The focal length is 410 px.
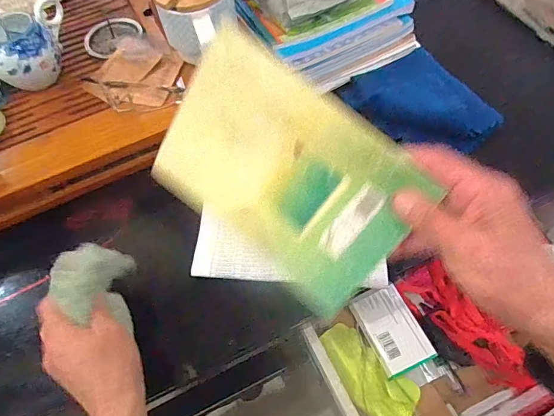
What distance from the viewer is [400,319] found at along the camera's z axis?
54.3cm

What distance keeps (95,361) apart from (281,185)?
208 mm

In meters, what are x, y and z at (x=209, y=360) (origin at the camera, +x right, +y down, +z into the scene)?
(-0.101, 0.229, 0.620)

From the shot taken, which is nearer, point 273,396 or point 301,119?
point 301,119

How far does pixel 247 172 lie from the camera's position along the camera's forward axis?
13.06 inches

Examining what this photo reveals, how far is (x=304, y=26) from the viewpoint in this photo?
532 mm

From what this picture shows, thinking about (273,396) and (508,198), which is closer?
(508,198)

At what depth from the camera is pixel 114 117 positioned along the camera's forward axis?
488 mm

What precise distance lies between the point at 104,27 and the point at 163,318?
40.7 cm

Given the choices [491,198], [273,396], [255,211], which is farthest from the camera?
[273,396]

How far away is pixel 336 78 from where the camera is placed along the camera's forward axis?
55.0 centimetres

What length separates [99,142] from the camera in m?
0.49

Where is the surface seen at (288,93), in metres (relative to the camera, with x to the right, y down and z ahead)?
(0.008, -0.082, 0.295)

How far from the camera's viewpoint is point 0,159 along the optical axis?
0.46 metres

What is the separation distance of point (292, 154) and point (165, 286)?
37.2 cm

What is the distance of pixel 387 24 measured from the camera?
56.0 centimetres

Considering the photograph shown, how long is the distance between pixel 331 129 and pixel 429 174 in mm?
74

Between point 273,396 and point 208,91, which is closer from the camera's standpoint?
point 208,91

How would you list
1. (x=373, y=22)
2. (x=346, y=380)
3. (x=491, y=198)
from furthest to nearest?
(x=373, y=22) → (x=346, y=380) → (x=491, y=198)

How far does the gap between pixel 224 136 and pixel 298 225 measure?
0.300ft

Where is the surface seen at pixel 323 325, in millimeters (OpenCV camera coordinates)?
(59, 148, 521)

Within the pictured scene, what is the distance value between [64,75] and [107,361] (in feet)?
1.23

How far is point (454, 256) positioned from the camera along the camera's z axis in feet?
0.84
